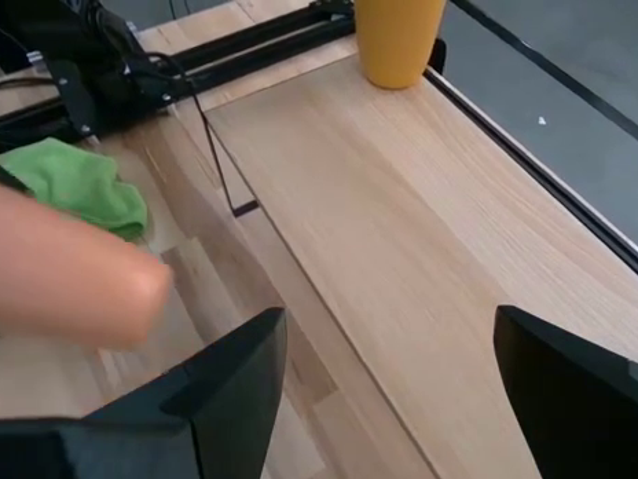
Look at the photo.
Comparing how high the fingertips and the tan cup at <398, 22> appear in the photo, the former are lower.
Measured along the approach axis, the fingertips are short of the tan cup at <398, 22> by 32 cm.
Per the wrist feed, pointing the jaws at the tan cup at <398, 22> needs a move up.
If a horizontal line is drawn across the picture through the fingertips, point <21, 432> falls below it.
